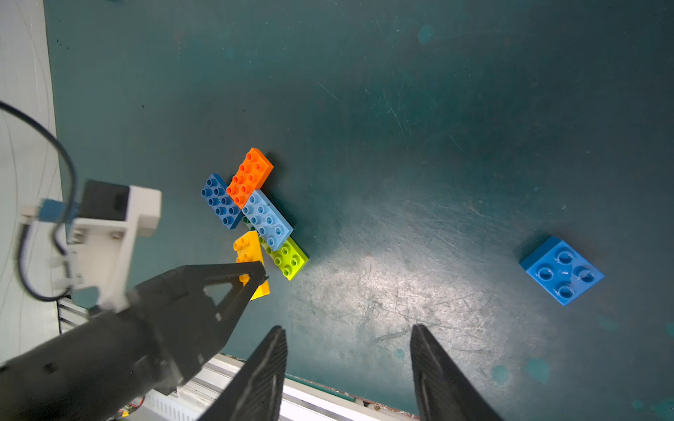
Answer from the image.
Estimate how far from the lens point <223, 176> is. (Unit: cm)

32.1

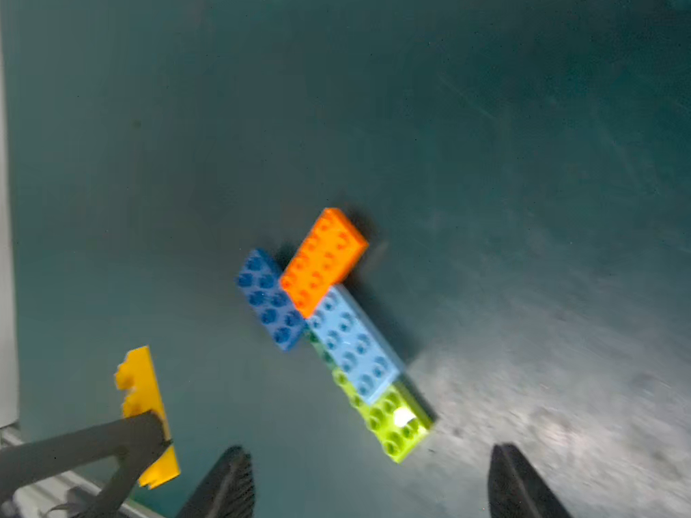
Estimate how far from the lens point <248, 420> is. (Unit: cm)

37.4

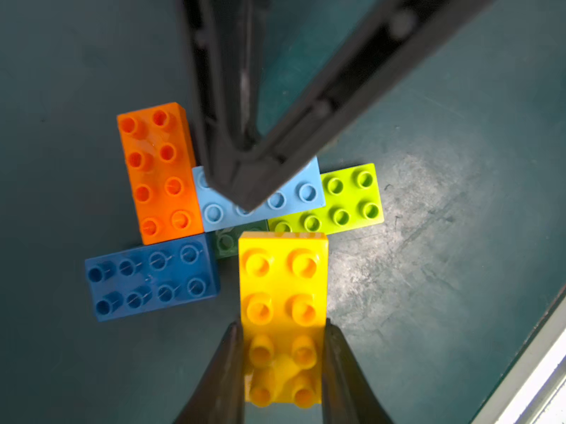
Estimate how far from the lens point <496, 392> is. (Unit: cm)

14.4

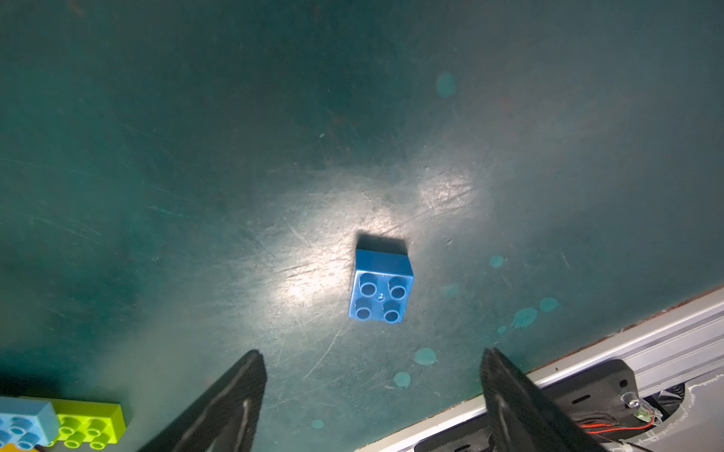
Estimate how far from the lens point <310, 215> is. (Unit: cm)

14.7

